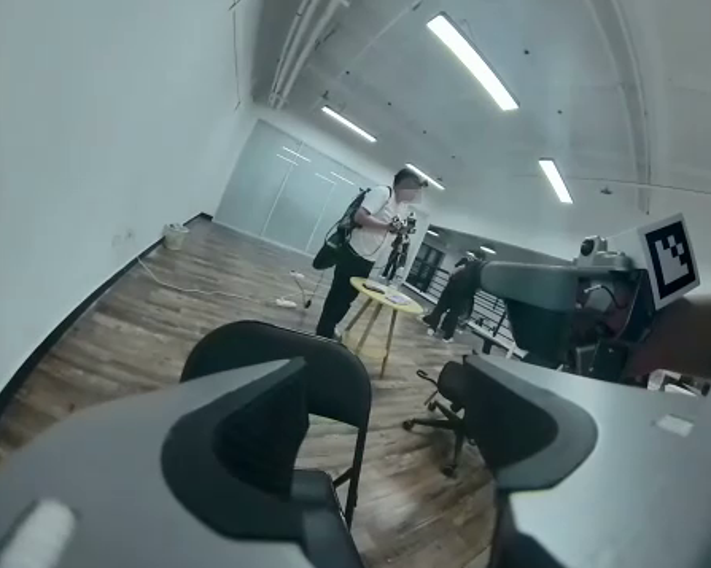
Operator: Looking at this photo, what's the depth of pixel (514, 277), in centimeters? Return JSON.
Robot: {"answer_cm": 15.5}
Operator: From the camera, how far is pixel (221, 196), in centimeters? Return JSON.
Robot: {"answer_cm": 432.5}
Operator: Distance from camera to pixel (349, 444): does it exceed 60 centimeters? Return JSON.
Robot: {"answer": true}
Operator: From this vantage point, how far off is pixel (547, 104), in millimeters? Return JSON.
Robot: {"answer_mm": 1844}
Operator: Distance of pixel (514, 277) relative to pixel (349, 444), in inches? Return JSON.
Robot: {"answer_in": 54.7}
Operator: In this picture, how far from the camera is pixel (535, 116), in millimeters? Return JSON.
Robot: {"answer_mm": 2171}
